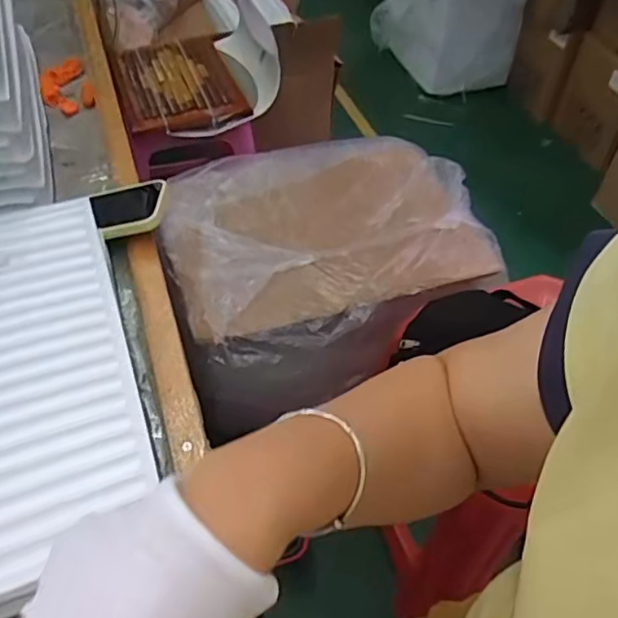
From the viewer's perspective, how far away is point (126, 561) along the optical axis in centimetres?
21.7

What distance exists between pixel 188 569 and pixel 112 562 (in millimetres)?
32

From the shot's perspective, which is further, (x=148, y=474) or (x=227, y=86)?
(x=227, y=86)

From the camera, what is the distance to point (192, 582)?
20.7cm

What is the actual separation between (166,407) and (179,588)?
0.844 ft

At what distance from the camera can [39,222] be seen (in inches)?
20.25

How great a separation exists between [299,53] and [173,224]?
2.722 feet

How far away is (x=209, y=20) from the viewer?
64.63 inches

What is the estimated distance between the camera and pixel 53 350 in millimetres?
423

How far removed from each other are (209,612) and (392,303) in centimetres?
68.1

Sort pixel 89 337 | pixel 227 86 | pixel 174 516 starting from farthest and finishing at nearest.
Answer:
pixel 227 86 → pixel 89 337 → pixel 174 516

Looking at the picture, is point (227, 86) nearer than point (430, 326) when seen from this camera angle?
No

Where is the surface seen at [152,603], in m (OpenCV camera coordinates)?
(-0.057, 0.106, 0.204)

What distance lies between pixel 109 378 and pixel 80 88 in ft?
1.838

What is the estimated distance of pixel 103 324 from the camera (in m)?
0.440

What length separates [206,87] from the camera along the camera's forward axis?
119.0 cm

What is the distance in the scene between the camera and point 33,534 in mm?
331

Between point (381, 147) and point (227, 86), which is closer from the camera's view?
point (381, 147)

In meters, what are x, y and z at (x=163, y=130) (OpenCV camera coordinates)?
(-0.288, -0.353, 1.123)

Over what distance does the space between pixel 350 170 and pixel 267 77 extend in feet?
1.301

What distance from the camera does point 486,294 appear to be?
0.775 m

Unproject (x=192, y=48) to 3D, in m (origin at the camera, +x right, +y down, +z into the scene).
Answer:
(-0.274, -0.614, 1.335)

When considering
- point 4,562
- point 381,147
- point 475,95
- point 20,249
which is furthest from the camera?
point 475,95
